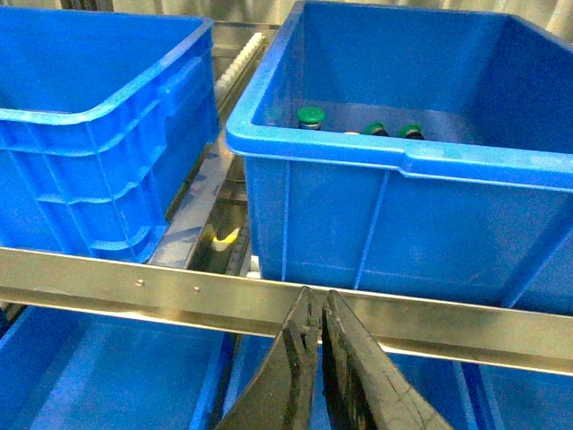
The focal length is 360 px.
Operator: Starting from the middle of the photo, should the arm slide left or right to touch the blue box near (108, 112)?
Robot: left
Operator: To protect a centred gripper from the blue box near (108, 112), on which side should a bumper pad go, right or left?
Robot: left
